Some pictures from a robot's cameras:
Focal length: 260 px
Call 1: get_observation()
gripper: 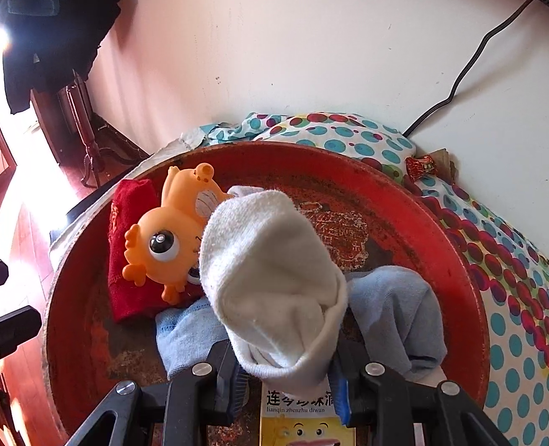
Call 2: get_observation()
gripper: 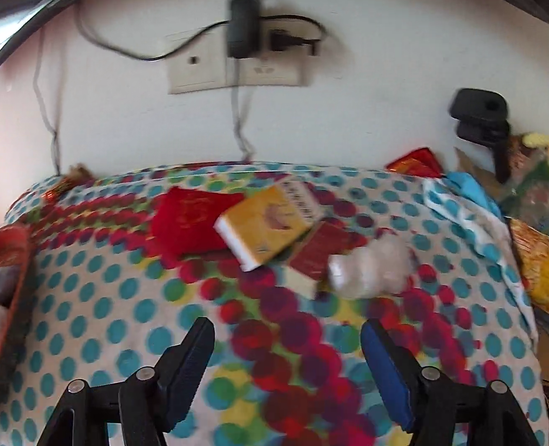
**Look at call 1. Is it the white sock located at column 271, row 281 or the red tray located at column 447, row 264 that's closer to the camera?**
white sock

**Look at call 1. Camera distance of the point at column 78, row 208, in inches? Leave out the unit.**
17.5

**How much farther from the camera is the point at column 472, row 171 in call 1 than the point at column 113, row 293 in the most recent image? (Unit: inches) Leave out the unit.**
2.7

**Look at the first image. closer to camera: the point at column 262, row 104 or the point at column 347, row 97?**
point at column 347, row 97

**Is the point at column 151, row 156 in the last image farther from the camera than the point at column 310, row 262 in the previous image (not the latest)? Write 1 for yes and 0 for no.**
1

